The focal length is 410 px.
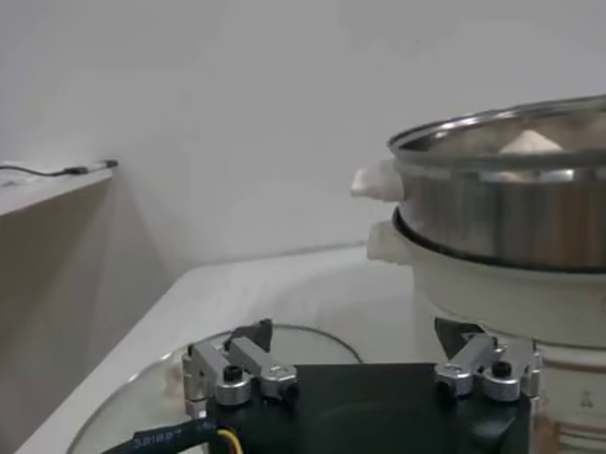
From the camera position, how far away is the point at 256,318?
1.860 ft

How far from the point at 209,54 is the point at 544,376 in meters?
0.653

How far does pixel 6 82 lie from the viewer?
2.484ft

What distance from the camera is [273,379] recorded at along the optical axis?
0.154 meters

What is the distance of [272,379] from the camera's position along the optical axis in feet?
0.505

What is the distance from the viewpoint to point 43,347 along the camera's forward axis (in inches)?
37.31

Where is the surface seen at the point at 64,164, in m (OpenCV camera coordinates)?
(-0.446, -0.116, 0.793)

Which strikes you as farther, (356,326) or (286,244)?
(286,244)

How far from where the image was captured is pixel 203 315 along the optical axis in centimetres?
60.9

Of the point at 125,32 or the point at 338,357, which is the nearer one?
the point at 338,357

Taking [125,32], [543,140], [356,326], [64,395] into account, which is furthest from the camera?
[64,395]

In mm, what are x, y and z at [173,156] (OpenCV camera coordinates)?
(-233, -128, 753)

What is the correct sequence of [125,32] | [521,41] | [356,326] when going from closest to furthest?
[356,326], [521,41], [125,32]

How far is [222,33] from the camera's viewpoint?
670 millimetres

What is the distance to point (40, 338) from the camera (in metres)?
0.941

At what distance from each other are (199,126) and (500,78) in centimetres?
50.7

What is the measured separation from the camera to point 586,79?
0.606m

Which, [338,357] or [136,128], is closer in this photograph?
[338,357]

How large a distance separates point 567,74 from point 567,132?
0.834ft

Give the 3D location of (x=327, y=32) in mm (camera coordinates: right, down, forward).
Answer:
(40, -306, 644)

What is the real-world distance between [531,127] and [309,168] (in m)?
0.373

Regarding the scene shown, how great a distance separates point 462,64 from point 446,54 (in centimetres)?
3.0

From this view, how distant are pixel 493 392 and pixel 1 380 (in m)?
1.200
